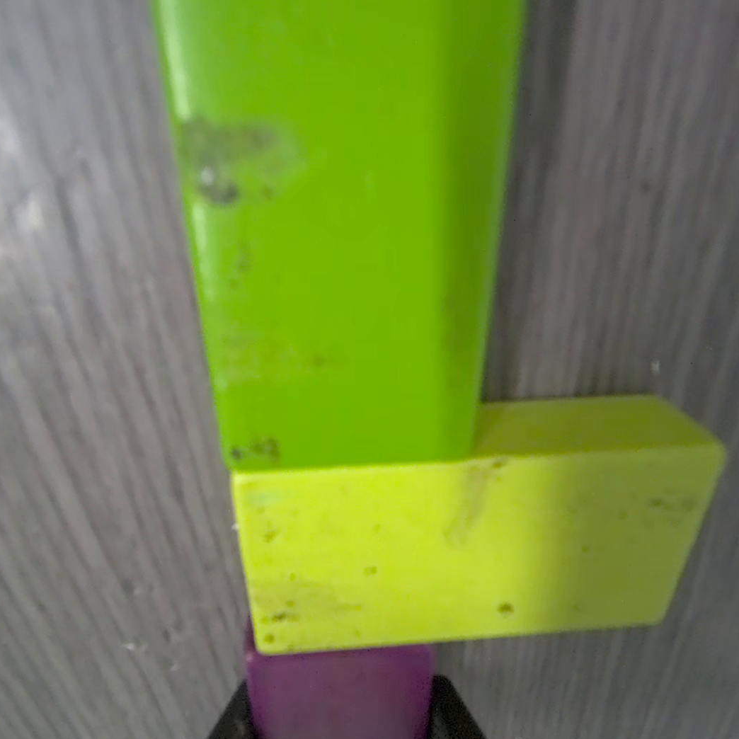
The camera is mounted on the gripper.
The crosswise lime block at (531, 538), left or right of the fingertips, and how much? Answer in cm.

Centering the tool tip on the crosswise lime block at (531, 538) calls for a sideways translation of 2.2 cm right.

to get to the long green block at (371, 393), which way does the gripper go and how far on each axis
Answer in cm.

In the tool frame, the long green block at (371, 393) is offset from the fingertips by 0.1 cm right, 6.8 cm up and 1.6 cm back.

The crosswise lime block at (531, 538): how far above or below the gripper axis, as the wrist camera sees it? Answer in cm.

In tool coordinates, the vertical delta from the gripper's pointing axis to the crosswise lime block at (531, 538) is 4.9 cm up.

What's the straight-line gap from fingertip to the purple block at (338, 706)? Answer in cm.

Straight-line range from the fingertips to the purple block at (338, 706): 2.2 cm.

